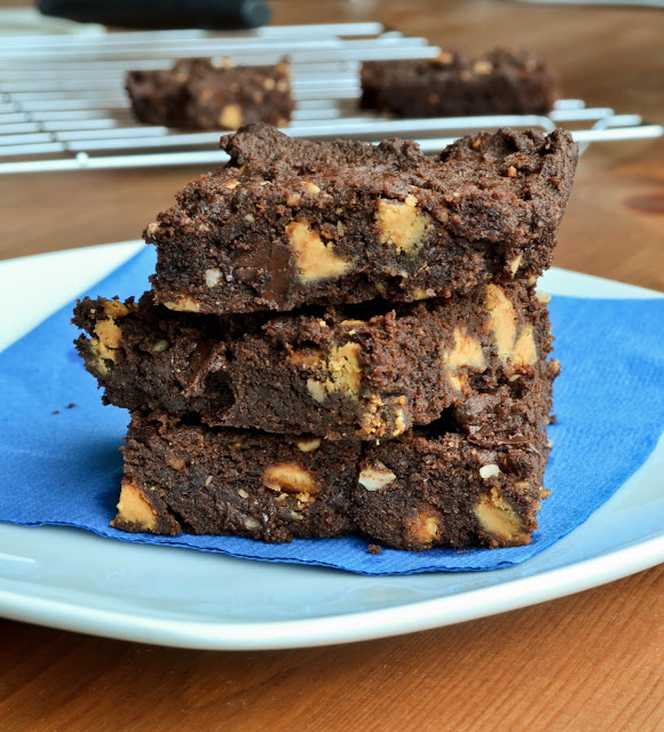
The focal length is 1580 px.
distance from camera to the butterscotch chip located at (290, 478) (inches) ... 10.4
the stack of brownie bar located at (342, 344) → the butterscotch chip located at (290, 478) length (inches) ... 1.2
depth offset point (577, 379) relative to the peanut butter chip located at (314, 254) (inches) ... 2.6
